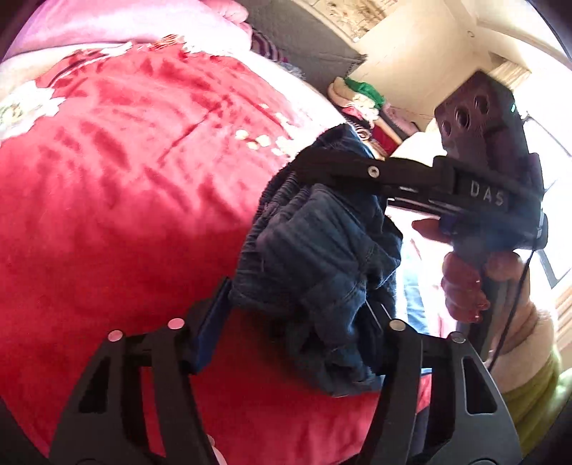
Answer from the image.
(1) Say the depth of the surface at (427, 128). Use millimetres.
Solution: 1695 millimetres
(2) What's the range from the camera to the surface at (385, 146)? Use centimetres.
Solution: 171.9 centimetres
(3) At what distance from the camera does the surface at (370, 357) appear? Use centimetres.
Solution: 7.1 centimetres
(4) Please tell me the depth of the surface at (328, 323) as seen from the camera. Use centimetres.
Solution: 8.5 centimetres
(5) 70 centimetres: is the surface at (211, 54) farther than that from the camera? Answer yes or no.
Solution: No
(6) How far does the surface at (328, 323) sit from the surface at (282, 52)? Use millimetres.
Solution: 2070 millimetres
